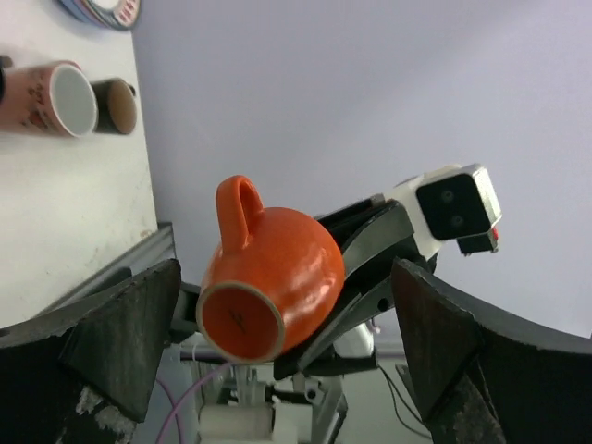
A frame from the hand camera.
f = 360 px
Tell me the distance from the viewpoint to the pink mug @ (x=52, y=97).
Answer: 316 millimetres
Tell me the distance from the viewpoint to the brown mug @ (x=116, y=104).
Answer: 432 millimetres
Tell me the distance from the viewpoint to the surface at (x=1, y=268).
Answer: 360 millimetres
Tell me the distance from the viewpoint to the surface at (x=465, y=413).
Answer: 84 millimetres
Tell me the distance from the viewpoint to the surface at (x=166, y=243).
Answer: 736 millimetres
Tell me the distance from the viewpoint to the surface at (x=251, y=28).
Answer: 660 millimetres
